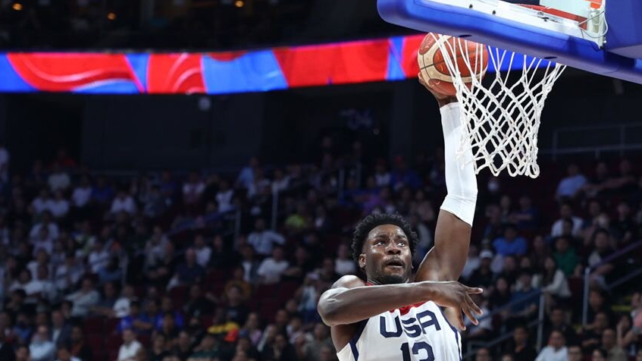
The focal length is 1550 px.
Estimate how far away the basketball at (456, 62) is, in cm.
602.0
